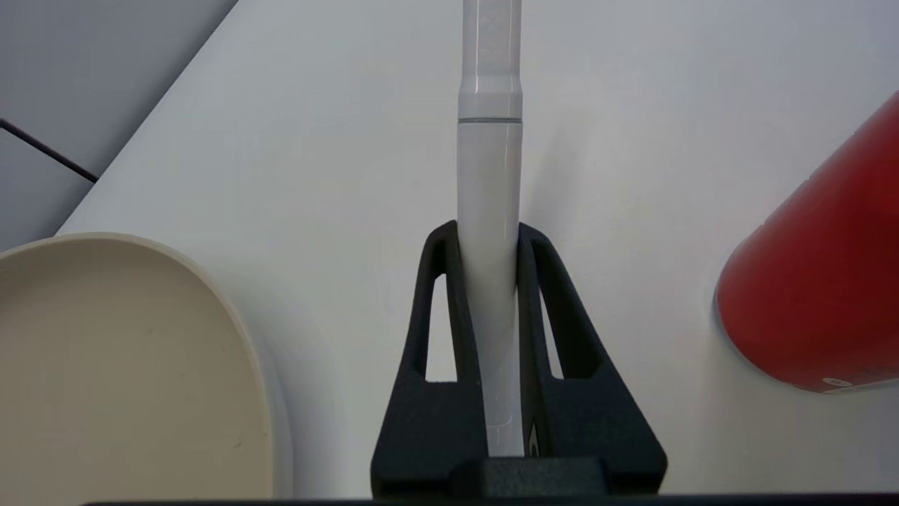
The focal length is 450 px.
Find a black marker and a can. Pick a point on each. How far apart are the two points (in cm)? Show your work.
Black marker: at (489, 175), depth ≈ 11.0 cm
Can: at (821, 280), depth ≈ 10.7 cm
Difference across the image ≈ 8.3 cm
Depth difference = 11.0 − 10.7 = 0.3 cm
Distance = √(difference across the image² + depth difference²) = √(8.3² + 0.3²) = 8.3 cm
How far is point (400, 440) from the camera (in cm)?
7.1
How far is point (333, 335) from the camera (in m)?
0.193
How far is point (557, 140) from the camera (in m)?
0.210
